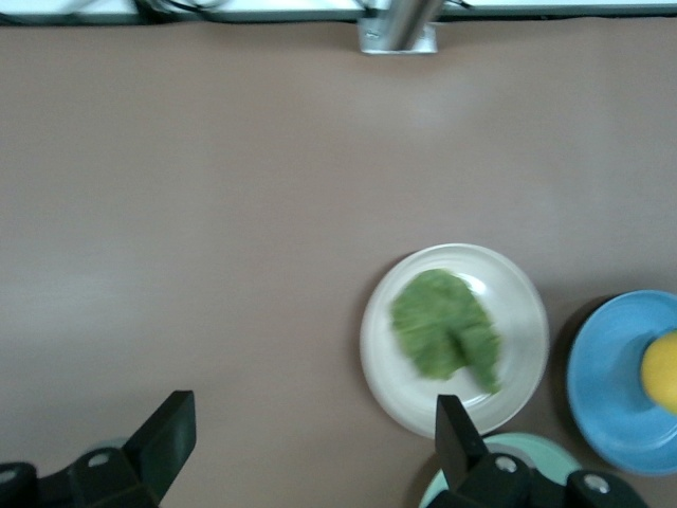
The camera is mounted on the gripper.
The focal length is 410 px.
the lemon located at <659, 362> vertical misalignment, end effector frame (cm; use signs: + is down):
7.0
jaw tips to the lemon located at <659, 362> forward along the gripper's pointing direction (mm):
258
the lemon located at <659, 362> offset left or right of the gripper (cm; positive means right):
34.4
